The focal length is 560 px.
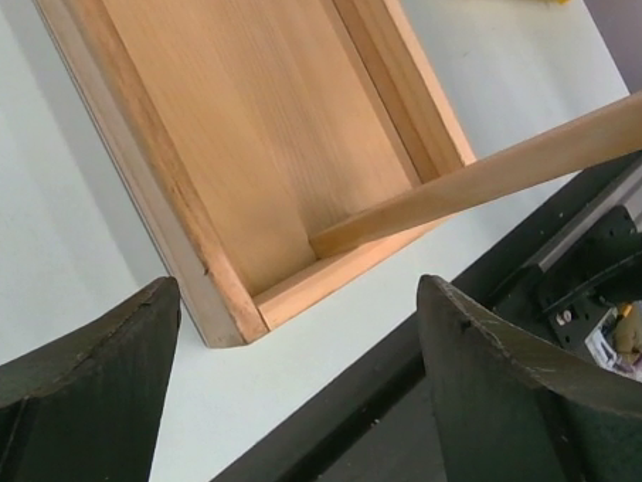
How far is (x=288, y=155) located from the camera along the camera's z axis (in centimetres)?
38.8

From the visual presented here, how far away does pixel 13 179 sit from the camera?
0.955 ft

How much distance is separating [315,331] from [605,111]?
0.231 meters

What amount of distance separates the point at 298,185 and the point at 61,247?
6.32 inches

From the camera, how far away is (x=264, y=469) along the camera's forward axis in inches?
13.28

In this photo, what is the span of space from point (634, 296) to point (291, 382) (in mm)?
337

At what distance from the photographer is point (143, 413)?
0.118 meters

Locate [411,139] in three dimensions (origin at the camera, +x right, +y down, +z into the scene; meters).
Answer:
(0.072, -0.081, 0.442)

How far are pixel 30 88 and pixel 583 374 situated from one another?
0.319m

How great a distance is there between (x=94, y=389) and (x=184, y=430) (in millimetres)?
243

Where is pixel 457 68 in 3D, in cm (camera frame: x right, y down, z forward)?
(12.8, -16.2, 51.8)

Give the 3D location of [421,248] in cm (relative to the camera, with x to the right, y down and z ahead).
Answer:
(8.0, 0.6, 44.6)

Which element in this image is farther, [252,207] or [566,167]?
[252,207]

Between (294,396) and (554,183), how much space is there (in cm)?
36.8

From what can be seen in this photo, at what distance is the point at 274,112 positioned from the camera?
39.0cm

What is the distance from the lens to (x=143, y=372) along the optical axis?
11.8 cm

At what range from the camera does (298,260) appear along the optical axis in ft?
1.228

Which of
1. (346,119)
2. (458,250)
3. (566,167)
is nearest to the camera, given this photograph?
(566,167)

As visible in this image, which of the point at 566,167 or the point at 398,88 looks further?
the point at 398,88

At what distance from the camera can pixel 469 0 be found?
21.75 inches

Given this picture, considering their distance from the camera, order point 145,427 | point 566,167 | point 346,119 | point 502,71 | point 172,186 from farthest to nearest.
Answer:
point 502,71, point 346,119, point 172,186, point 566,167, point 145,427

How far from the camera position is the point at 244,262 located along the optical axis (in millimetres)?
353

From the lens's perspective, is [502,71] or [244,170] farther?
[502,71]
